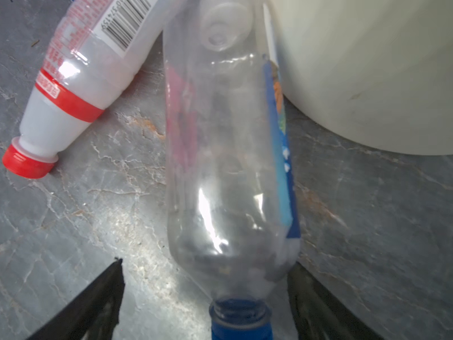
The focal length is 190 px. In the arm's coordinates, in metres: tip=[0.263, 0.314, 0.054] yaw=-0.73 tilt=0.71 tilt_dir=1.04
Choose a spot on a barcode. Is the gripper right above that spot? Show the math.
Barcode: at (121, 25)
Spot straight below the gripper: (212, 254)
Gap right in the image ≈ -0.053 m
Gap up in the image ≈ 0.142 m
Image right, in the arm's axes = (cos(yaw), sin(yaw)) = (cos(-0.73), sin(-0.73)) = (0.745, -0.667)
Image up, in the arm's axes = (-sin(yaw), cos(yaw)) = (0.667, 0.745)
Move = gap right * image right + gap up * image up = -0.053 * (0.745, -0.667) + 0.142 * (0.667, 0.745) = (0.055, 0.141) m
New position = tip + move = (0.263, 0.314) + (0.055, 0.141) = (0.318, 0.455) m
Length of the move = sqrt(0.055^2 + 0.141^2) = 0.151 m
Lined up (within 0.02 m)? 0.151 >= 0.02, so no
